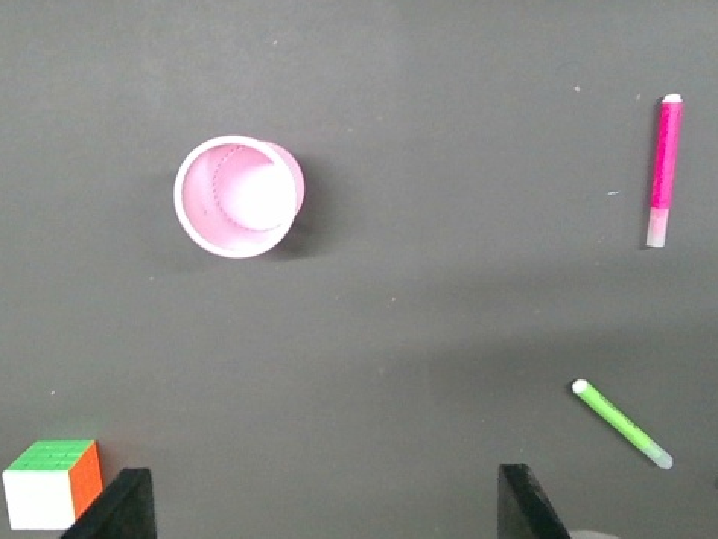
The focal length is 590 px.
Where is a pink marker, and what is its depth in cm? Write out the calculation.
Location: (667, 153)
Endpoints: (655, 247), (673, 94)
Size in the image = sqrt((673 - 655)^2 + (247 - 94)^2) = 154 px
Physical size: about 13.4 cm
Depth = focal length * physical size / size in the image = 590 * 13.4 / 154 = 51.3 cm
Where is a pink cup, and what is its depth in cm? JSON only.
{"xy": [241, 183], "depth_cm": 52.8}
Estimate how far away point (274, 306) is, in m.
0.56
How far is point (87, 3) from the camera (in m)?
0.49
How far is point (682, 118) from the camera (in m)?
0.52
